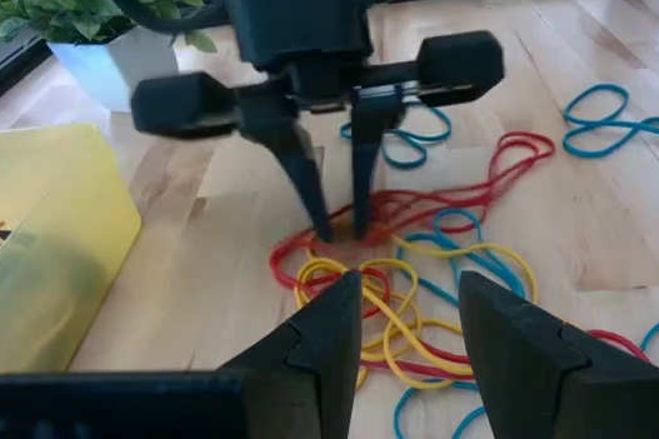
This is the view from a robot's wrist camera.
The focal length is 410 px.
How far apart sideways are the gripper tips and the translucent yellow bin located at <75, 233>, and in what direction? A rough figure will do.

Probably 16 centimeters to the left.

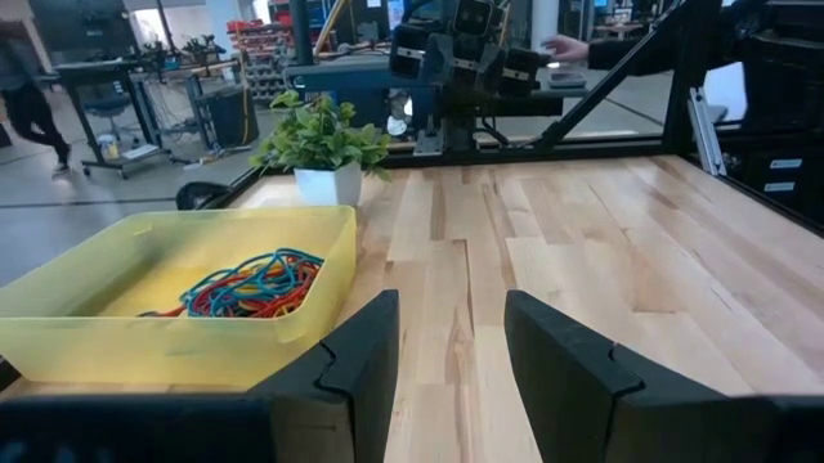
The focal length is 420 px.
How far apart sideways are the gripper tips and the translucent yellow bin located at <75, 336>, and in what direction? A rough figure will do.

Probably 22 centimeters to the left.

